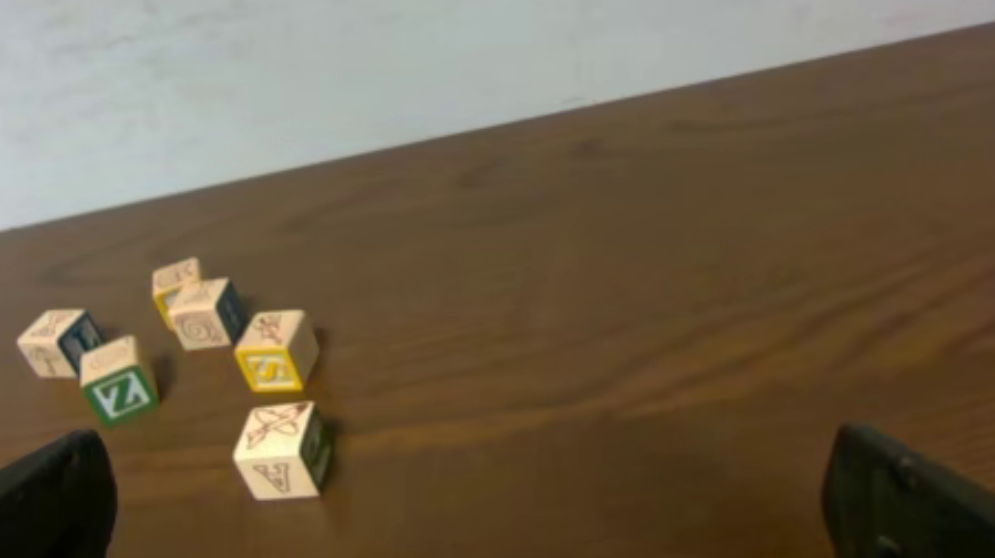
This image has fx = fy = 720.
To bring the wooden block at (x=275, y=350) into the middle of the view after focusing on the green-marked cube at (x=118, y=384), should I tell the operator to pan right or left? Right.
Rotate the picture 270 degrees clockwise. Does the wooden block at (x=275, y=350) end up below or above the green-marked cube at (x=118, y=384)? Above.
